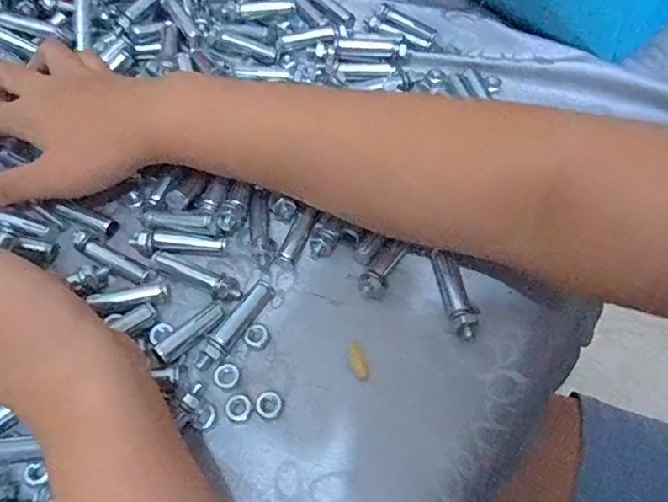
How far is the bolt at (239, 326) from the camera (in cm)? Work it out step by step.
Opposite edges: (266, 283), (197, 369)
True size ~ 5.8 cm
Size in the image = sqrt((266 - 197)**2 + (369 - 283)**2) = 110 px
Focal length ~ 520 px
Depth = focal length * true size / size in the image = 520 * 5.8 / 110 = 27.4 cm
